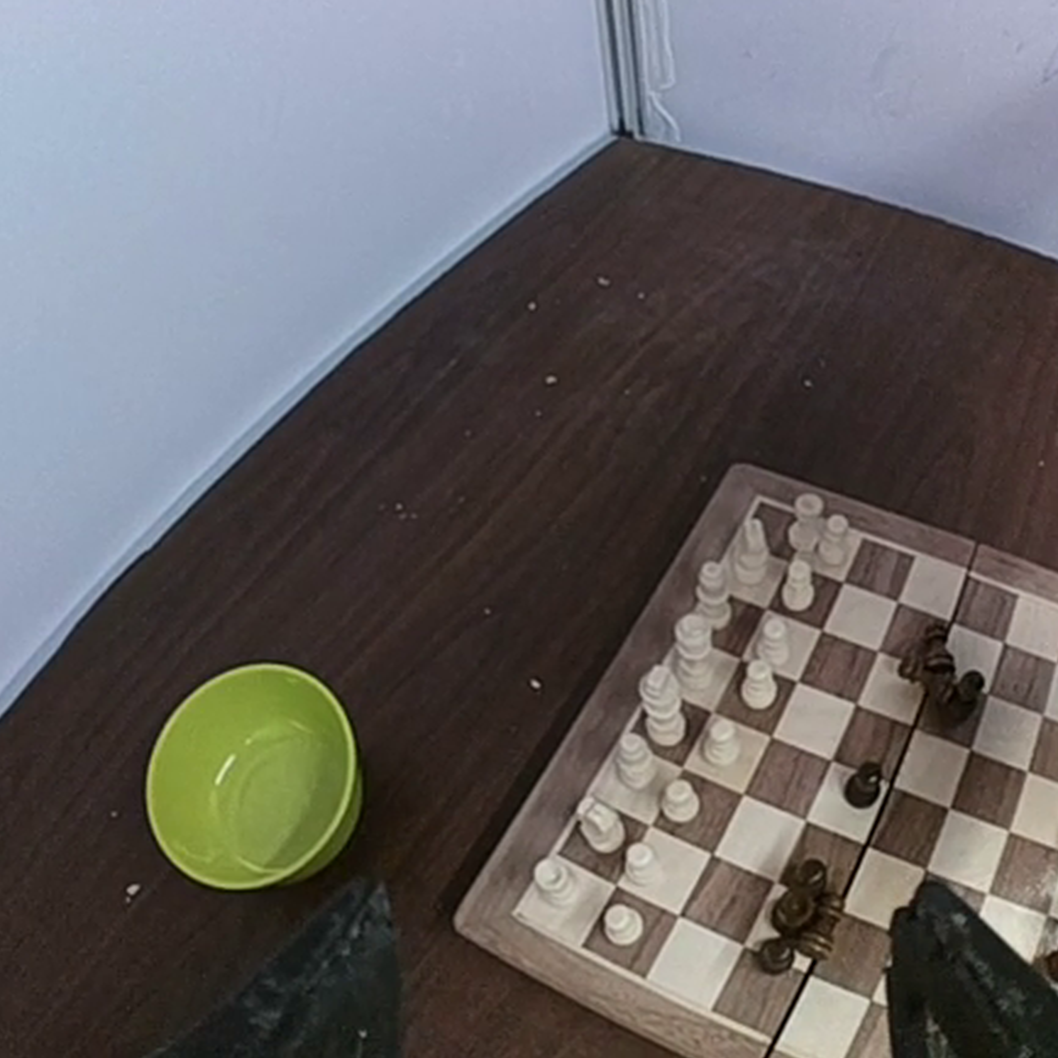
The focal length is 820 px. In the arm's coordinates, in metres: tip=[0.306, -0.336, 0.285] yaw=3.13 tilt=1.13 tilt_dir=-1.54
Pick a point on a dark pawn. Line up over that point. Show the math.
Dark pawn: pixel (863, 785)
Where the gripper would land: (698, 1040)
Error right in the image: about 0.072 m
Error up in the image: about 0.100 m
Image right, in the arm's axes = (cos(yaw), sin(yaw)) = (cos(3.13), sin(3.13)) = (-1.000, 0.012)
Image up, in the arm's axes = (-sin(yaw), cos(yaw)) = (-0.012, -1.000)
Move = error right * image right + error up * image up = 0.072 * (-1.000, 0.012) + 0.100 * (-0.012, -1.000) = (-0.073, -0.099) m
Target = tip + move = (0.306, -0.336) + (-0.073, -0.099) = (0.233, -0.435) m
Distance to move = sqrt((-0.073)^2 + (-0.099)^2) = 0.123 m
Lined up before the move (within 0.02 m)? 0.123 >= 0.02, so no
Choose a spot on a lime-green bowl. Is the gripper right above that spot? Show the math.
Lime-green bowl: pixel (255, 766)
Where the gripper would land: (698, 1040)
Error right in the image: about -0.222 m
Error up in the image: about 0.121 m
Image right, in the arm's axes = (cos(yaw), sin(yaw)) = (cos(3.13), sin(3.13)) = (-1.000, 0.012)
Image up, in the arm's axes = (-sin(yaw), cos(yaw)) = (-0.012, -1.000)
Move = error right * image right + error up * image up = -0.222 * (-1.000, 0.012) + 0.121 * (-0.012, -1.000) = (0.221, -0.124) m
Target = tip + move = (0.306, -0.336) + (0.221, -0.124) = (0.527, -0.460) m
Distance to move = sqrt(0.221^2 + (-0.124)^2) = 0.253 m
Lined up (within 0.02 m)? 0.253 >= 0.02, so no
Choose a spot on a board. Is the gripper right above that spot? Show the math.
Board: pixel (988, 807)
Where the gripper would land: (698, 1040)
Error right in the image: about 0.132 m
Error up in the image: about 0.091 m
Image right, in the arm's axes = (cos(yaw), sin(yaw)) = (cos(3.13), sin(3.13)) = (-1.000, 0.012)
Image up, in the arm's axes = (-sin(yaw), cos(yaw)) = (-0.012, -1.000)
Move = error right * image right + error up * image up = 0.132 * (-1.000, 0.012) + 0.091 * (-0.012, -1.000) = (-0.133, -0.089) m
Target = tip + move = (0.306, -0.336) + (-0.133, -0.089) = (0.173, -0.425) m
Distance to move = sqrt((-0.133)^2 + (-0.089)^2) = 0.160 m
Lined up (within 0.02 m)? 0.160 >= 0.02, so no
